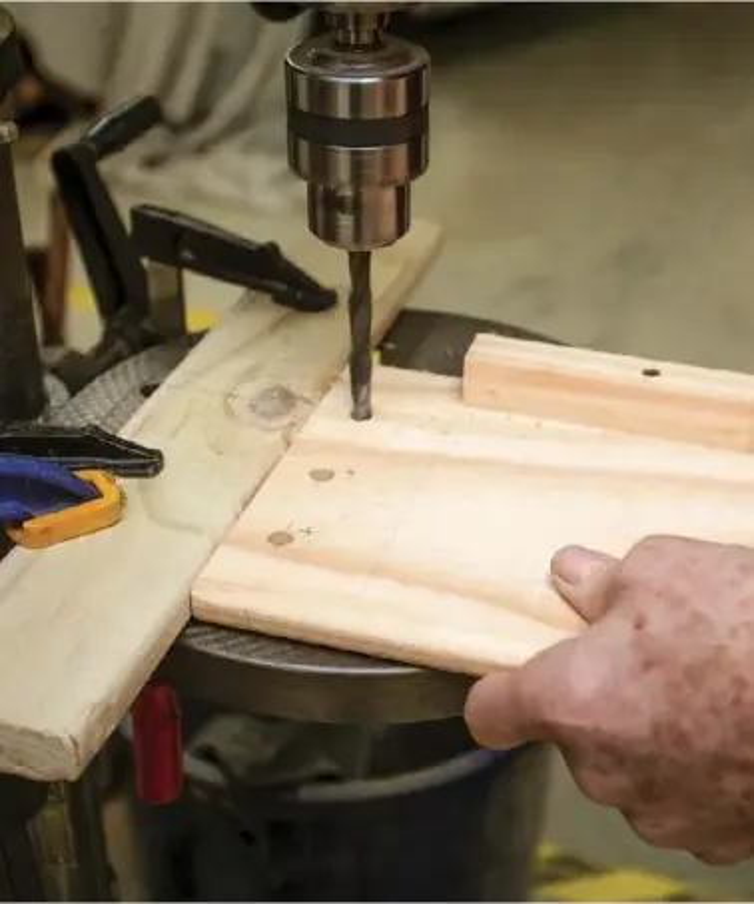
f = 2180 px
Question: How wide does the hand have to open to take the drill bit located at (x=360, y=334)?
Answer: 0.9 centimetres

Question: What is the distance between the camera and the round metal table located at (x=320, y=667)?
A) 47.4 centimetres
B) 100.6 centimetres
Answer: B

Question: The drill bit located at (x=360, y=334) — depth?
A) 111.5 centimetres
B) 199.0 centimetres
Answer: A

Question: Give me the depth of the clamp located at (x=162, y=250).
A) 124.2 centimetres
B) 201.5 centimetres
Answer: A

